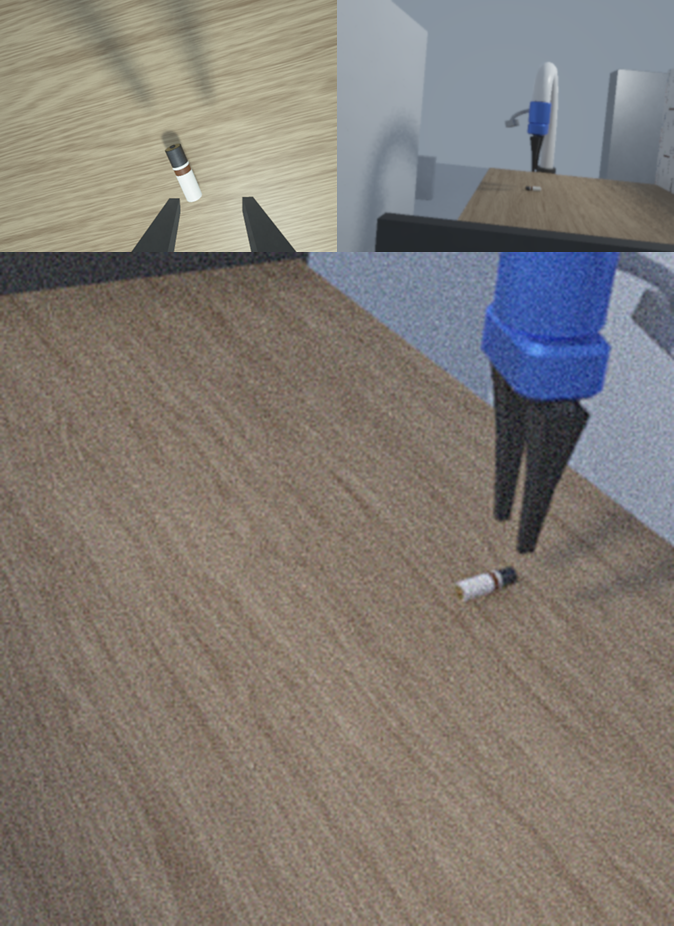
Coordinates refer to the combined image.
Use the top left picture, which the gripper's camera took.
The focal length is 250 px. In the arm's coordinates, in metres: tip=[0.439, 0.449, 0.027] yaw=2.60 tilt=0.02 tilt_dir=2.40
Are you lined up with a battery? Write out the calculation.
Battery: at (183, 172)
Where the gripper would land: (209, 164)
Offset right in the picture: about -0.021 m
Offset up in the picture: about -0.001 m
Picture right, in the arm's axes = (cos(yaw), sin(yaw)) = (cos(2.60), sin(2.60)) = (-0.857, 0.516)
Picture up, in the arm's axes = (-sin(yaw), cos(yaw)) = (-0.516, -0.857)
Move = offset right * picture right + offset up * picture up = -0.021 * (-0.857, 0.516) + (-0.001) * (-0.516, -0.857) = (0.019, -0.010) m
Target = tip + move = (0.439, 0.449) + (0.019, -0.010) = (0.458, 0.439) m
Distance to move = sqrt(0.019^2 + (-0.010)^2) = 0.021 m
Lined up (within 0.02 m)? 0.021 >= 0.02, so no
